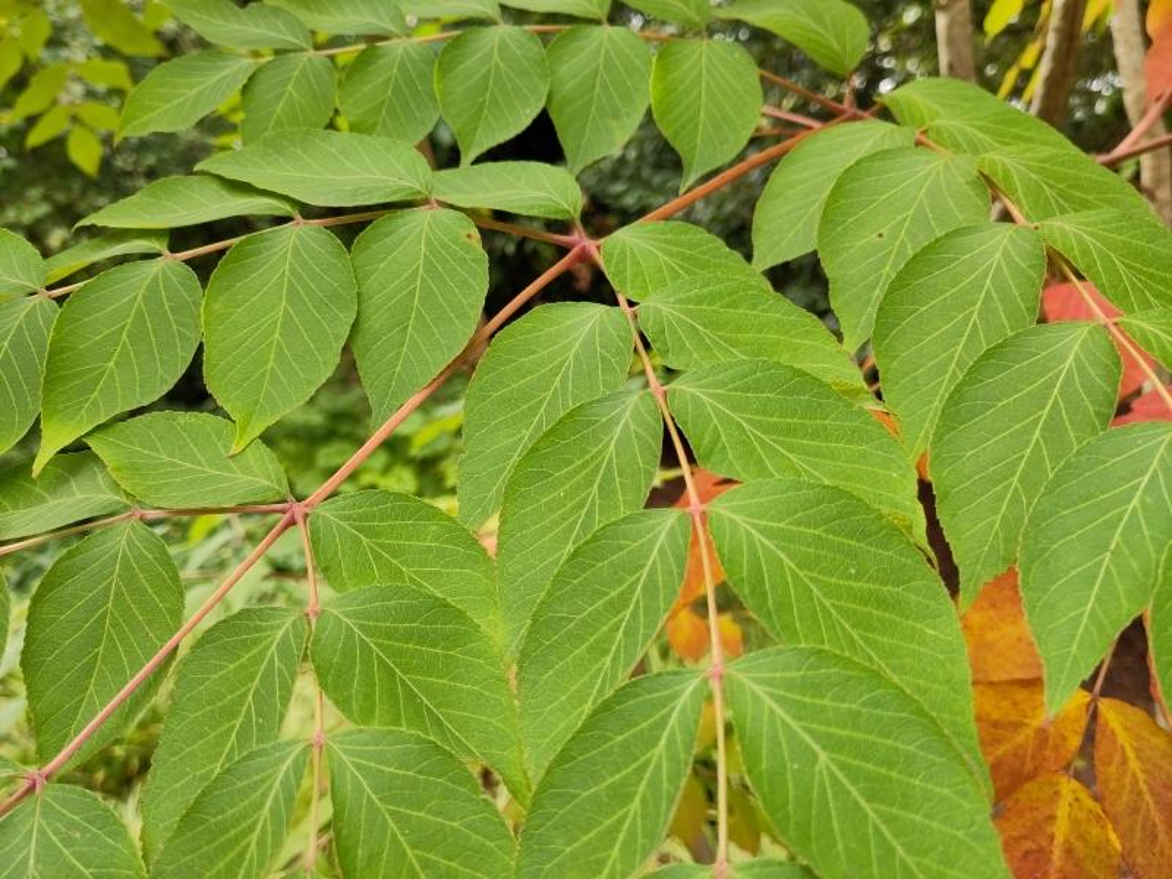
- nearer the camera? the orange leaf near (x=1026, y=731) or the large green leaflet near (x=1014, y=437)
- Of the two, the orange leaf near (x=1026, y=731) and the large green leaflet near (x=1014, y=437), the one nearest the camera is the large green leaflet.
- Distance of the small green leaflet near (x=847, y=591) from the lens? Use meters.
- From the viewpoint of this photo, the small green leaflet near (x=847, y=591) is 0.221 m away.
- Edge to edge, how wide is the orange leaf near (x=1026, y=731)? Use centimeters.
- The true width of the orange leaf near (x=1026, y=731) is 3.4 cm.
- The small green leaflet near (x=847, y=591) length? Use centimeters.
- Taking its longest dimension, the small green leaflet near (x=847, y=591) measures about 7.9 cm.
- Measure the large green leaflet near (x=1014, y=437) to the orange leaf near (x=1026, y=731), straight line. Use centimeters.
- Between the large green leaflet near (x=1014, y=437) and the orange leaf near (x=1026, y=731), the distance is 13.8 cm.
